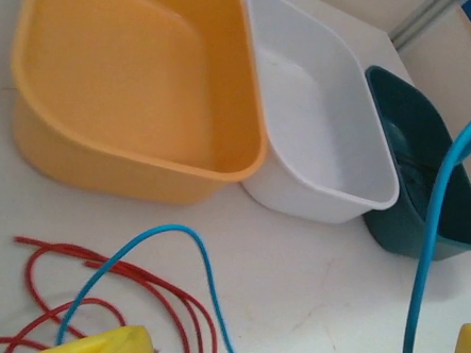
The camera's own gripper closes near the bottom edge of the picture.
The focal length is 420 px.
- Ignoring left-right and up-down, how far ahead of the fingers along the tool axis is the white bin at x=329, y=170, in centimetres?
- 35.6 cm
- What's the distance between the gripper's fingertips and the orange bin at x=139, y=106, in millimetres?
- 288 mm
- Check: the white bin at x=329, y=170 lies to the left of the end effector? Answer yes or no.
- no
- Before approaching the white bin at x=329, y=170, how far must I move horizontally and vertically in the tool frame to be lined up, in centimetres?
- right: 3.1 cm, down: 10.7 cm
